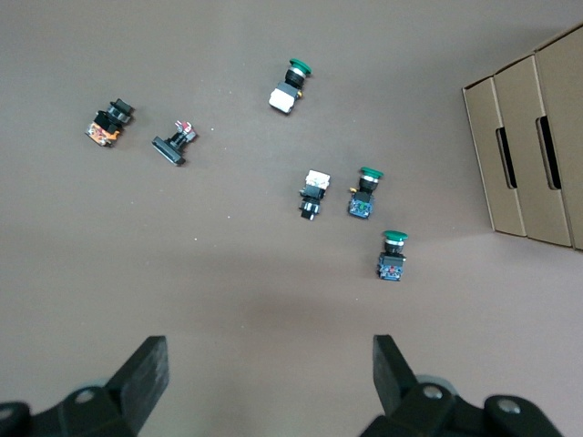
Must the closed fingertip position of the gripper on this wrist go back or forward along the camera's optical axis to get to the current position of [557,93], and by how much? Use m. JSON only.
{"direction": "forward", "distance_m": 0.214}

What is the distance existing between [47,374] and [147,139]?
1.494 ft

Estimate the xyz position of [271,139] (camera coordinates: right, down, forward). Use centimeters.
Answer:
(-3.7, -13.1, 57.5)

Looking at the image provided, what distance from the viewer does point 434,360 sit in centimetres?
61.1

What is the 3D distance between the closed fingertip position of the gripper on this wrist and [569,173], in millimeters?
410

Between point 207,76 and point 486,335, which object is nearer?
point 207,76

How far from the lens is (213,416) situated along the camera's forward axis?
0.627 m

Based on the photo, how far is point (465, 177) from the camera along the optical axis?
578 mm

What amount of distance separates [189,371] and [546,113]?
65.3 cm

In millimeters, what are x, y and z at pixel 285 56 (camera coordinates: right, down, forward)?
(-13, -261, 561)

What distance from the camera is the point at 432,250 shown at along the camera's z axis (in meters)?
0.591

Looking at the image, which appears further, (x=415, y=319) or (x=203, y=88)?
(x=415, y=319)

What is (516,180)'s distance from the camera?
489mm

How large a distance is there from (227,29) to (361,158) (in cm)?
29.7

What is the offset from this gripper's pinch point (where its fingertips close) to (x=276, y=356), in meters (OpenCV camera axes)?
(-0.019, 0.179, 0.450)

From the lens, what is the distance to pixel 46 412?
0.107 metres

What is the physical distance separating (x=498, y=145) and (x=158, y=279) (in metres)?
0.578

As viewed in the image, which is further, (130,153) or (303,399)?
(303,399)

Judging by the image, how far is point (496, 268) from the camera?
593 millimetres

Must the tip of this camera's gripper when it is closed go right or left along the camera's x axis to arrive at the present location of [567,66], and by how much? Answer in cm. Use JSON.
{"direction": "right", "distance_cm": 29.1}

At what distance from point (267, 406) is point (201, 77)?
0.574 meters

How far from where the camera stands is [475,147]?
57.2cm

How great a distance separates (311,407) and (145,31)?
69.3 cm

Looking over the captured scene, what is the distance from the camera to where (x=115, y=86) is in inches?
22.39

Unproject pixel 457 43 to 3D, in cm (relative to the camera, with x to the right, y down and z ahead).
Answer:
(26.1, -28.1, 55.5)
